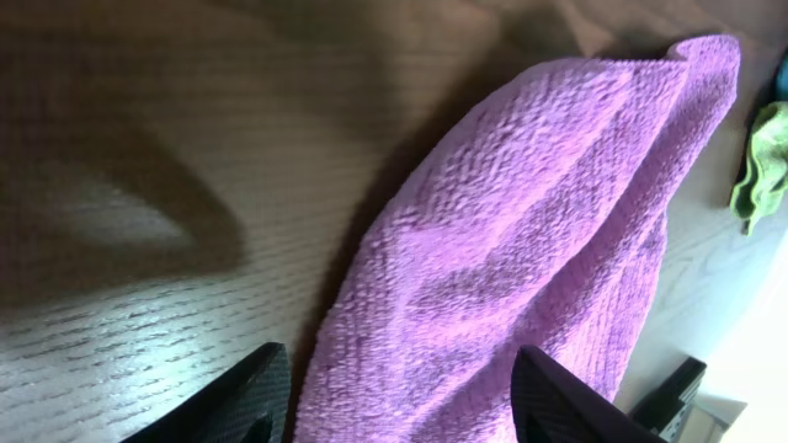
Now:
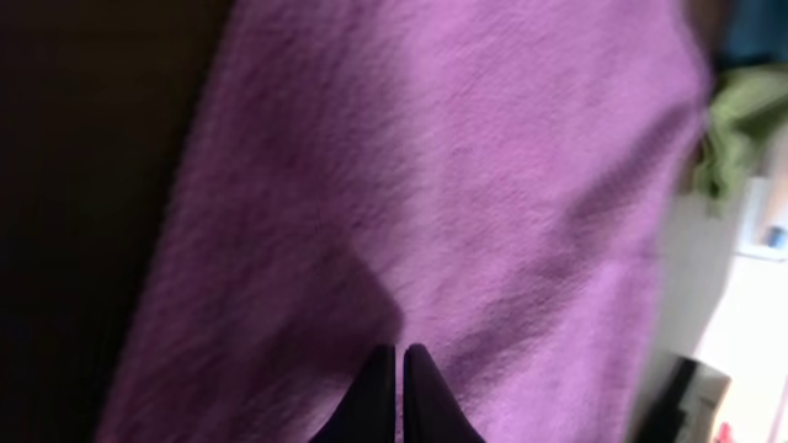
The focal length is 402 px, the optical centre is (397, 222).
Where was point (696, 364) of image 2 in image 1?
[706, 366]
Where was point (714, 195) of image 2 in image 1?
[749, 211]
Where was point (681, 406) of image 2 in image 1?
[682, 398]
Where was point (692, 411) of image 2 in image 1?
[692, 404]
